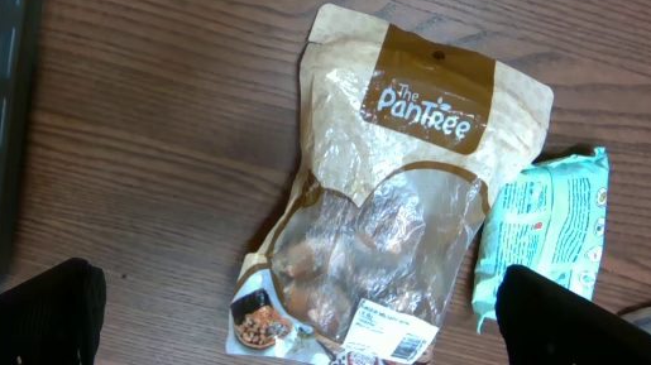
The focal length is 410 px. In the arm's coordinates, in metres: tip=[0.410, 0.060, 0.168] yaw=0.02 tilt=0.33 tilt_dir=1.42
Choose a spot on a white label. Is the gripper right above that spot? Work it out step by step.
White label: pixel (391, 335)
Going straight down, the gripper lands at: (278, 155)
Gap right in the image ≈ 0.068 m
Gap up in the image ≈ -0.104 m
Image right, in the arm's axes = (cos(yaw), sin(yaw)) = (cos(0.02), sin(0.02)) = (1.000, 0.020)
Image up, in the arm's axes = (-sin(yaw), cos(yaw)) = (-0.020, 1.000)
Move = gap right * image right + gap up * image up = 0.068 * (1.000, 0.020) + (-0.104) * (-0.020, 1.000) = (0.070, -0.103) m
New position = tip + move = (0.410, 0.060) + (0.070, -0.103) = (0.480, -0.043) m
Distance to move = sqrt(0.070^2 + (-0.103)^2) = 0.125 m
Lined up (within 0.02 m)? 0.125 >= 0.02, so no
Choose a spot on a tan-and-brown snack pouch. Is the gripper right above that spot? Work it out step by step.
Tan-and-brown snack pouch: pixel (425, 118)
Going straight down, the gripper lands at: (278, 155)
Gap right in the image ≈ 0.082 m
Gap up in the image ≈ 0.028 m
Image right, in the arm's axes = (cos(yaw), sin(yaw)) = (cos(0.02), sin(0.02)) = (1.000, 0.020)
Image up, in the arm's axes = (-sin(yaw), cos(yaw)) = (-0.020, 1.000)
Move = gap right * image right + gap up * image up = 0.082 * (1.000, 0.020) + 0.028 * (-0.020, 1.000) = (0.081, 0.030) m
New position = tip + move = (0.410, 0.060) + (0.081, 0.030) = (0.491, 0.090) m
Distance to move = sqrt(0.081^2 + 0.030^2) = 0.086 m
Lined up (within 0.02 m)? 0.086 >= 0.02, so no
